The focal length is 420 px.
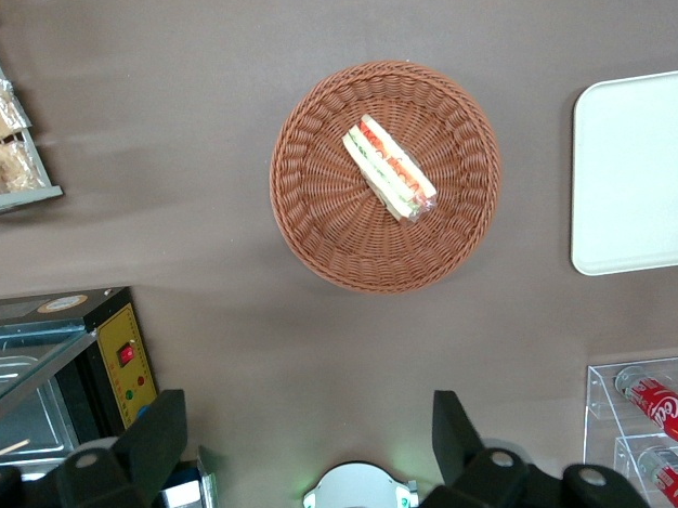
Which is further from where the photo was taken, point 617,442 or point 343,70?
point 617,442

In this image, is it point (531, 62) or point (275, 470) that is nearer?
point (531, 62)

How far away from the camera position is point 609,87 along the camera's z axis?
0.543 m

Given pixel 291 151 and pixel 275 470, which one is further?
pixel 275 470

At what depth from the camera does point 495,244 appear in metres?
0.606

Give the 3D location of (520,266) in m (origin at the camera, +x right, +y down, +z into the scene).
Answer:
(0.268, 0.019, 0.614)

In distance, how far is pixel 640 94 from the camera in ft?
1.786

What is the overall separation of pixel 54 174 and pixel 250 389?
1.406 feet

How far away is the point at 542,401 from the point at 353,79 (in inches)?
22.63

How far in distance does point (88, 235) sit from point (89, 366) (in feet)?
0.647

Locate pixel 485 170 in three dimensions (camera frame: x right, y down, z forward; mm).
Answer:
(186, -105, 530)

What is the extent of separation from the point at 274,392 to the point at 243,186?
1.099 feet

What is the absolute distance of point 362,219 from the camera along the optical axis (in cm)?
58.9

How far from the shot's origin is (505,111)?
0.556 m

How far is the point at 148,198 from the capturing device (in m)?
0.601

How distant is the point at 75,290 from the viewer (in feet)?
2.103

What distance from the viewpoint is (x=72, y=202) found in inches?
23.80

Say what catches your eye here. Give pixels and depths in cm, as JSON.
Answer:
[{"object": "sandwich", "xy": [389, 168], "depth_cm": 49.0}, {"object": "round reddish-brown wicker basket", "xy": [320, 212], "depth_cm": 58.8}, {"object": "cream-white tray", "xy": [634, 170], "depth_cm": 57.1}]
